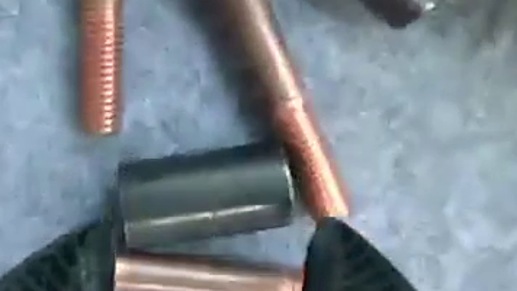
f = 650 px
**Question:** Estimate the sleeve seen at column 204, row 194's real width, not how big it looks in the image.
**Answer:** 1.7 cm.

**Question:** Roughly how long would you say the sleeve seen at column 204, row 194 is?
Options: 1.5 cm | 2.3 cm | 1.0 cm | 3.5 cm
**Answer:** 3.5 cm

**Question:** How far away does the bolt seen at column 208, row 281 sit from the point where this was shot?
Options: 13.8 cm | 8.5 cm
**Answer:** 13.8 cm

